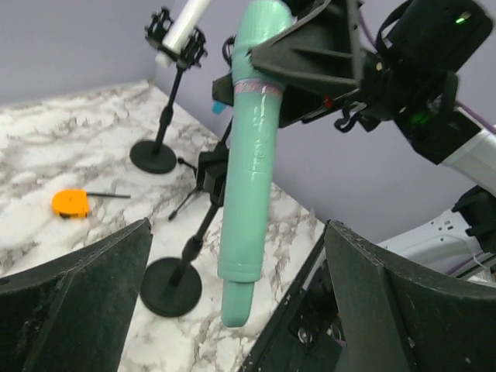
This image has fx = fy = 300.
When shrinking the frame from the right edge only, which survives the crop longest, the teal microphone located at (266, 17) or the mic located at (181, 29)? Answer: the mic
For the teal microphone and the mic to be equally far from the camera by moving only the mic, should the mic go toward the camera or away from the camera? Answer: toward the camera
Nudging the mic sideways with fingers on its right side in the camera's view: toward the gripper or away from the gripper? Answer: away from the gripper
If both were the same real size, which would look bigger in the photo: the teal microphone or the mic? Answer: the teal microphone
